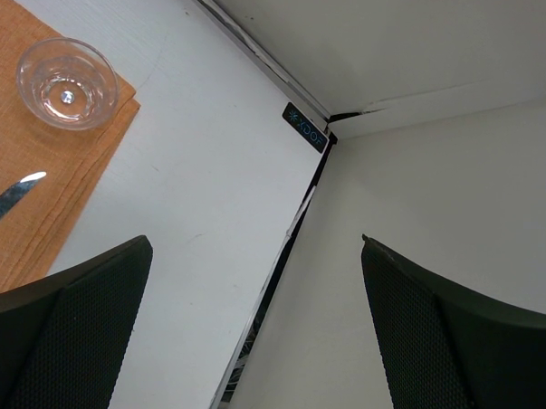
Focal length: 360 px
small dark label pixel:
(306, 128)
the spot at (76, 42) depth (centimeters):
32.7
closer to camera (the spot at (508, 13) vs the spot at (400, 325)):
spot at (400, 325)
